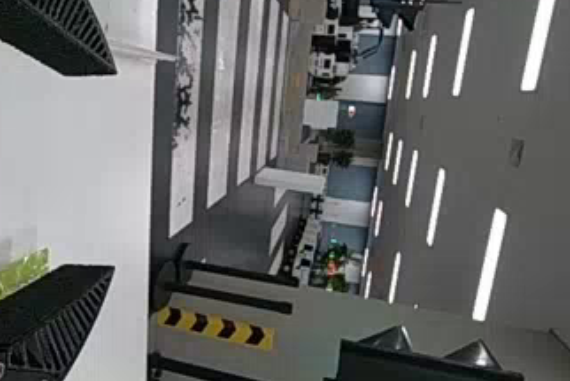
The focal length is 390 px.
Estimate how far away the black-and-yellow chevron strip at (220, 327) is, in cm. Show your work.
Actual size ~ 78.2 cm
Endpoints: (158, 314), (274, 340)
Size in pixels = sqrt((274 - 158)**2 + (340 - 314)**2) = 119 px
Distance from the camera = focal length * actual size / size in pixels = 390 * 78.2 / 119 = 256.3 cm
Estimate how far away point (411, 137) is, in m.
8.895
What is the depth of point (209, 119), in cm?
311.7
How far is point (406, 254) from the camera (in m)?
7.791
